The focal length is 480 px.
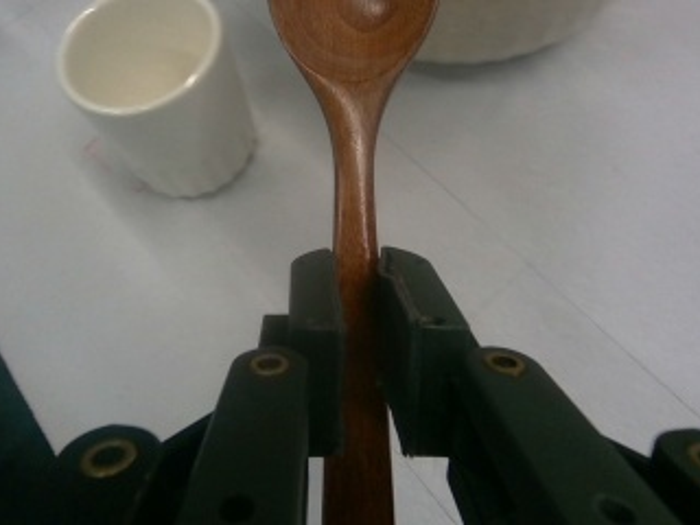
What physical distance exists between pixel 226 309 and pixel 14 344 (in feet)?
0.326

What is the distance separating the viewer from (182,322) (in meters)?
0.202

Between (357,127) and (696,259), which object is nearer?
(357,127)

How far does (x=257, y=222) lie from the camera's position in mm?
216

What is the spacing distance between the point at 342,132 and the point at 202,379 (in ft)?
0.437

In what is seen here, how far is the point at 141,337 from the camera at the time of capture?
0.201 meters

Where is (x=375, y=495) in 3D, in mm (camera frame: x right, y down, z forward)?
(4, 42, 85)

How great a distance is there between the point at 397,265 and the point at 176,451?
52 millimetres

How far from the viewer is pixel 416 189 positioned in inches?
8.59

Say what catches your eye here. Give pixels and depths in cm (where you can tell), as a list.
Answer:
- brown wooden spoon [355,121]: 10.3 cm
- small white cup [154,95]

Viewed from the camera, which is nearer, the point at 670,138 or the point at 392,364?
the point at 392,364

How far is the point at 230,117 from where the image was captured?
0.190 meters

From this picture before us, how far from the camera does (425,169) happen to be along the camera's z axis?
0.727ft

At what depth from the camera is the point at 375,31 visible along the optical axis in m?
0.102

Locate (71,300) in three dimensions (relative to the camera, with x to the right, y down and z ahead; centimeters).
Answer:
(-12.8, 1.8, 20.8)

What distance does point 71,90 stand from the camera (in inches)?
6.39

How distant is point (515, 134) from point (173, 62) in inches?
6.29

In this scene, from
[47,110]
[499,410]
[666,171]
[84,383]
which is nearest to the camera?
[499,410]
